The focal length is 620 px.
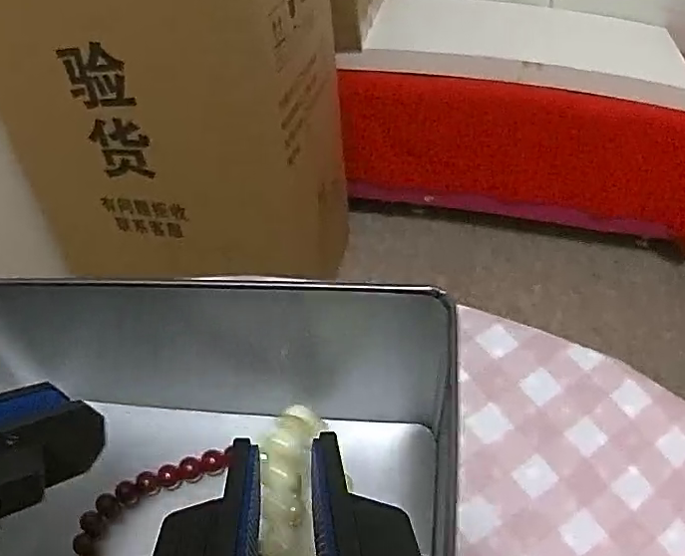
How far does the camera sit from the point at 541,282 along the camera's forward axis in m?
1.199

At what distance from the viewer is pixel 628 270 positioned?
1205 millimetres

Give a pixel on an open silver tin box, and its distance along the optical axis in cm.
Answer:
(188,338), 17.3 cm

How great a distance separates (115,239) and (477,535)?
92.1 centimetres

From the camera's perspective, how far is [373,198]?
4.194ft

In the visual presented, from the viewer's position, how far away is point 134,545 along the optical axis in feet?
0.558

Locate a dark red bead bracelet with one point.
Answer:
(129, 486)

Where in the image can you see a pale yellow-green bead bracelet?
(277, 535)

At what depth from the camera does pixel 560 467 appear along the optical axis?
0.185m

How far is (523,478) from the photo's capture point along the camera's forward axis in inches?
7.24

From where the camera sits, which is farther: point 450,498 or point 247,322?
point 247,322

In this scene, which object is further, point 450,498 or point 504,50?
point 504,50

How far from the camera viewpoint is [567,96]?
1016 mm

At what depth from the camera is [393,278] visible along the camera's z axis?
4.032 ft

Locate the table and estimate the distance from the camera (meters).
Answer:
(636, 446), 0.187 meters

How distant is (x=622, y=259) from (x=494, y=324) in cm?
113.6

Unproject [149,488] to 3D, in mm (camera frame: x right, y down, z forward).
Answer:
(-61, 67, 182)

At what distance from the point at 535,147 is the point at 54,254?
91.1 centimetres

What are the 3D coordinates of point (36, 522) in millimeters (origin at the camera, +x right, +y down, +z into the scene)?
(-102, 82, 177)

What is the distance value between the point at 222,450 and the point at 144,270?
2.873ft

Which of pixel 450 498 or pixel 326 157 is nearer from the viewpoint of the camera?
pixel 450 498
